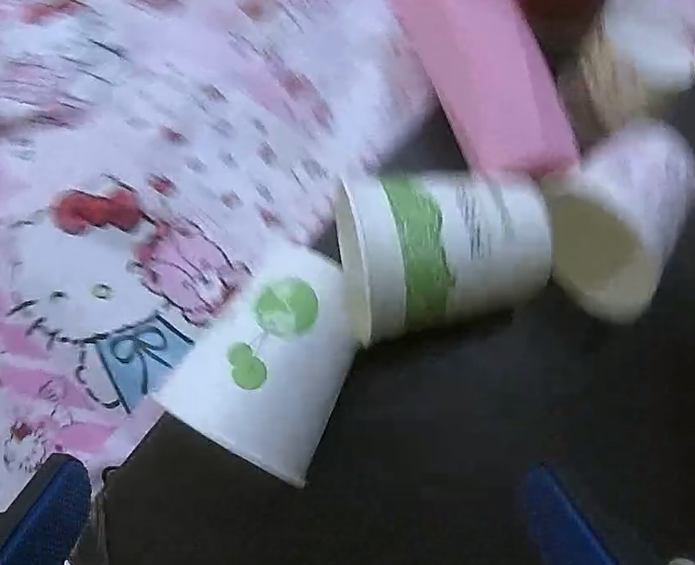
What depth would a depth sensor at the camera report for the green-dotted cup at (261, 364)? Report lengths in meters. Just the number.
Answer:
0.183
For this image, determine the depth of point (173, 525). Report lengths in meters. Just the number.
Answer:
0.219
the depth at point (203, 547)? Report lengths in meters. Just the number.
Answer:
0.215
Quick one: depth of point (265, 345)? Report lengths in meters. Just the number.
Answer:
0.186
